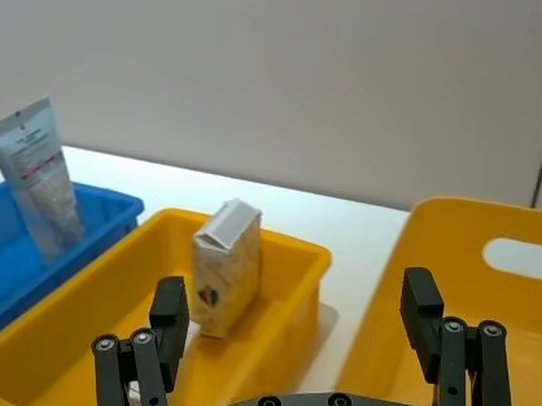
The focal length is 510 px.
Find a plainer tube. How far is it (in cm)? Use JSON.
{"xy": [38, 170], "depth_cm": 45.4}
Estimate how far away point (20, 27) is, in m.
0.72
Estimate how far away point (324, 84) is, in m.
0.58
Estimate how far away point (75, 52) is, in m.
0.70
